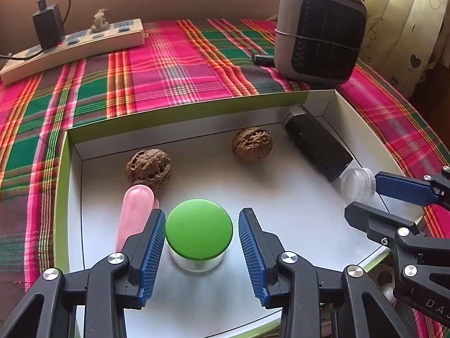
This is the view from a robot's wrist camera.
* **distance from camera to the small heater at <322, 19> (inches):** 7.4
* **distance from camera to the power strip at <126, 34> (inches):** 11.2
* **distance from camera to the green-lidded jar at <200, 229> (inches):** 4.2
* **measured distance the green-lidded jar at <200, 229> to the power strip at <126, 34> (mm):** 301
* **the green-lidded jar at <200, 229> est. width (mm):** 33
